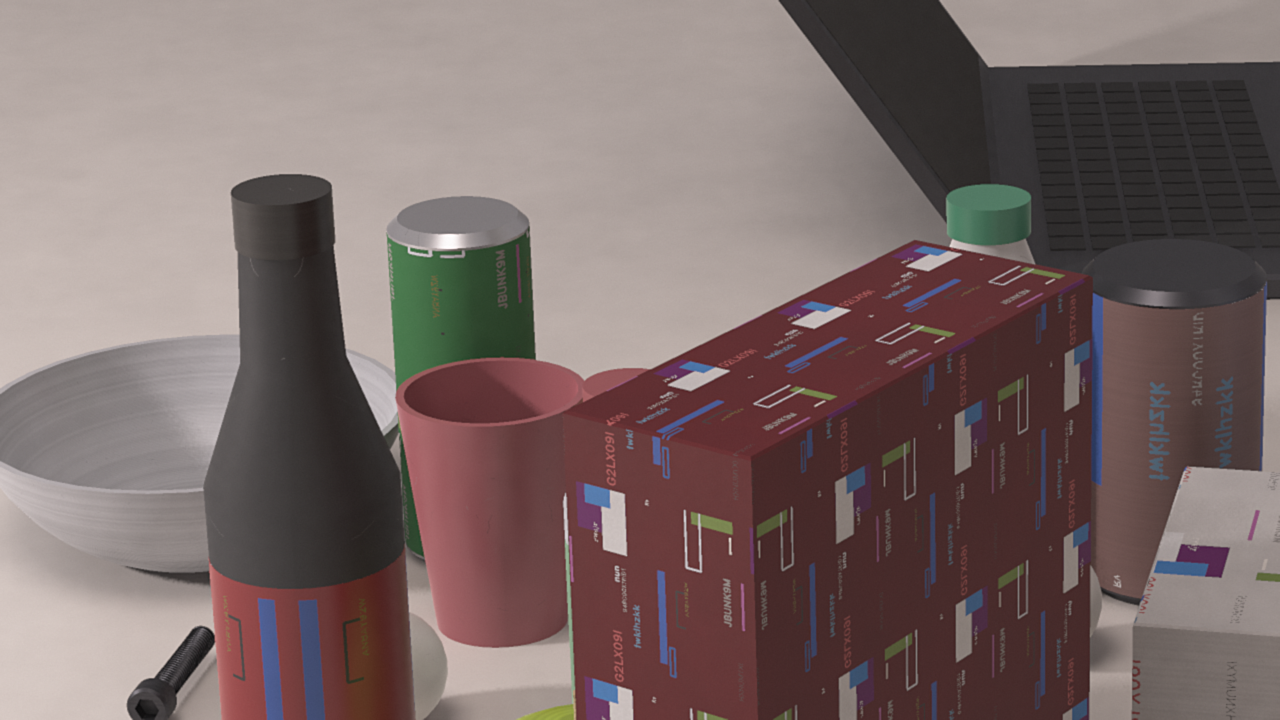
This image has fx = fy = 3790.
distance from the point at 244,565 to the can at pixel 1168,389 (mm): 371
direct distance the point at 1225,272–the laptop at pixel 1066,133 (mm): 533
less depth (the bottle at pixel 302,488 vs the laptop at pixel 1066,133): bottle
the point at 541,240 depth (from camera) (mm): 1792
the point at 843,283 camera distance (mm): 1085
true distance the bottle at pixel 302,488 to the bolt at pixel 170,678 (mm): 218
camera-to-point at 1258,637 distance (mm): 1187
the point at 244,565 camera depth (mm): 1138
